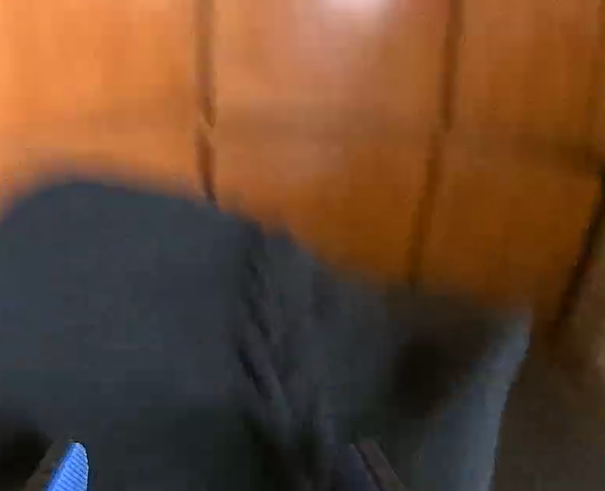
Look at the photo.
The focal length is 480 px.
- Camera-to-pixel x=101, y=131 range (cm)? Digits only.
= 59.1
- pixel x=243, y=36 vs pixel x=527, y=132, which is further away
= pixel x=527, y=132
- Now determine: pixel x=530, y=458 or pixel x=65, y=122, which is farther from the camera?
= pixel x=65, y=122
